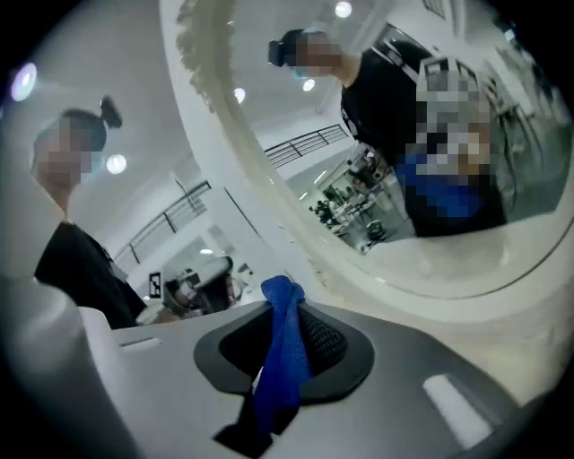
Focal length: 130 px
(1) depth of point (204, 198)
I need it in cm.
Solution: About 119.8 centimetres.
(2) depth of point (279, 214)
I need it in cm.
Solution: About 33.8 centimetres.
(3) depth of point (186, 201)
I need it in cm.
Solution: About 355.7 centimetres.
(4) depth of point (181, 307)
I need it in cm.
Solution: About 28.8 centimetres.
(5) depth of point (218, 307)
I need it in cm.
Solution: About 23.7 centimetres.
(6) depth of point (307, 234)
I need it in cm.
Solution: About 32.8 centimetres.
